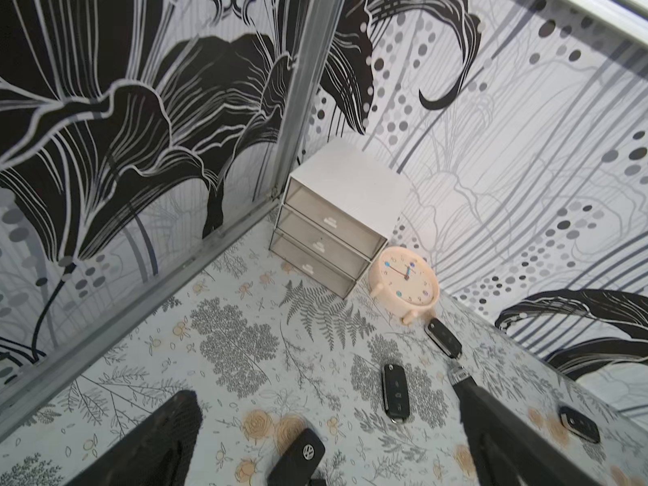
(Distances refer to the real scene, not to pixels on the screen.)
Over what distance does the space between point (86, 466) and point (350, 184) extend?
0.403 meters

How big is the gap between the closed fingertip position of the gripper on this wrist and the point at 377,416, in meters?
0.320

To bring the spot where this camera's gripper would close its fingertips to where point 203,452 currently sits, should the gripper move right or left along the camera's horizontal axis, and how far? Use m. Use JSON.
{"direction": "left", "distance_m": 0.125}

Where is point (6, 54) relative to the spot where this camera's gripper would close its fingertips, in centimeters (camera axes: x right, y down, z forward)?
(-18.8, -15.6, 6.8)

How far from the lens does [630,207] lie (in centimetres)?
38.8

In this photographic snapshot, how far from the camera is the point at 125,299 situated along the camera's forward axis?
385 millimetres

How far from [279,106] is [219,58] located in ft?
0.577

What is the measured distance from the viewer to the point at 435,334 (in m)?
0.458

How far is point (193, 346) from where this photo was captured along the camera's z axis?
33.5 centimetres

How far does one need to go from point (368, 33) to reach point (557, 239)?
43.1 centimetres

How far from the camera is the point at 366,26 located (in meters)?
0.412

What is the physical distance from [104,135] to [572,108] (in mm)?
544

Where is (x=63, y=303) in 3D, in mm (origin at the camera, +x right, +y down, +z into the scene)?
(-287, 63, 302)

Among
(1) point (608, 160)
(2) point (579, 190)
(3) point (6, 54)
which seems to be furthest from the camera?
(2) point (579, 190)

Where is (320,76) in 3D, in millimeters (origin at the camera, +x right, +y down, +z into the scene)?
(-6, -268, 472)

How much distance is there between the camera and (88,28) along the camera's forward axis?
0.619ft

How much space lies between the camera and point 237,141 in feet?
1.371

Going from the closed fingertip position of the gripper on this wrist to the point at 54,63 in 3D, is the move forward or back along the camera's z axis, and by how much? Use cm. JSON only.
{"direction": "forward", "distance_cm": 8.9}

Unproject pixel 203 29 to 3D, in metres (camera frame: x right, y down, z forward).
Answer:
(-0.117, -0.193, 0.266)

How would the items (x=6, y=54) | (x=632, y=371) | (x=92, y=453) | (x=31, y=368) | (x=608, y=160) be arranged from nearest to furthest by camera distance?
(x=6, y=54)
(x=92, y=453)
(x=31, y=368)
(x=608, y=160)
(x=632, y=371)

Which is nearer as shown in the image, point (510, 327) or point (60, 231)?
point (60, 231)

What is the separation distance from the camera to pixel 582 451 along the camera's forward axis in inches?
17.16

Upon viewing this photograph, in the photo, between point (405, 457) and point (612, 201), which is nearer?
point (405, 457)

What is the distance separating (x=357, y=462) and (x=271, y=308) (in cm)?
20.8

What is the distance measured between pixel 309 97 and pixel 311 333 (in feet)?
1.223

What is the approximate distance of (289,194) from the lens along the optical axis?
1.266ft

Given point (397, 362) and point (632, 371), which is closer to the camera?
point (397, 362)
